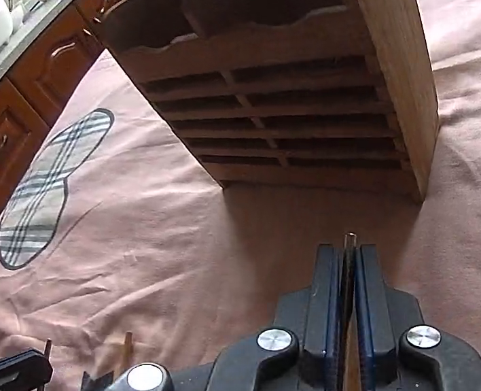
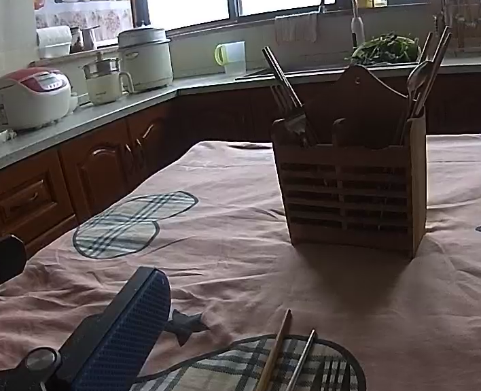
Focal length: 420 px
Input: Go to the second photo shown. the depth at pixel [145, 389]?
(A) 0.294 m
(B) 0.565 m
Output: A
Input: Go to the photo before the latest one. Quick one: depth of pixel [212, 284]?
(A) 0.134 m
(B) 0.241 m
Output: B
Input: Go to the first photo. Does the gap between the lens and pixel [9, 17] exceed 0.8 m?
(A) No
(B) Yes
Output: B
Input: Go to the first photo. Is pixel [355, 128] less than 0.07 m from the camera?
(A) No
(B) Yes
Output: A
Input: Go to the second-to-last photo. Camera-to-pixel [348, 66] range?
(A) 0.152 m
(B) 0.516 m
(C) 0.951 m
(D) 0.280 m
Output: A
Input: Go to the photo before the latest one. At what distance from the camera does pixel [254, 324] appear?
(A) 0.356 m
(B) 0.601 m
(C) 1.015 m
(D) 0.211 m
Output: D
